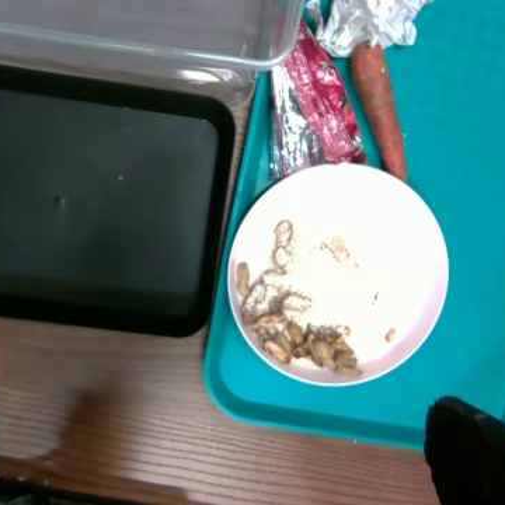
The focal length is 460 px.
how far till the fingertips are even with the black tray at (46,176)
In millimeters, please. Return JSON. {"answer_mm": 294}
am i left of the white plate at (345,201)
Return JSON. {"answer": true}
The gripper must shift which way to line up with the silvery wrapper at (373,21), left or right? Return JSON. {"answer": "right"}
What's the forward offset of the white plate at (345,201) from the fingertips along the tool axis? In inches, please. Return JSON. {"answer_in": 11.5}
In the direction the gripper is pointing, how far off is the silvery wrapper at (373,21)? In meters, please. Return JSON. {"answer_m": 0.322}
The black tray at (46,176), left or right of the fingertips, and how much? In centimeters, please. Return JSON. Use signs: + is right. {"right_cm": -13.6}
